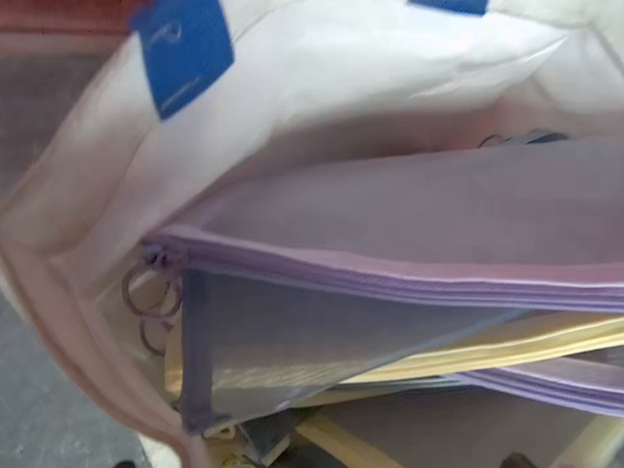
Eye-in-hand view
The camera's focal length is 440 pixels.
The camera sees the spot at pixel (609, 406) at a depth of 6 in.
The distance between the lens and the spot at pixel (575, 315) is 6 in.
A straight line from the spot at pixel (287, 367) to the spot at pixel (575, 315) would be 4 in long.
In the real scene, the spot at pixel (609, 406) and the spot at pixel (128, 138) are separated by 7 in, point to point.
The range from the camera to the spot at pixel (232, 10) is 6 in.
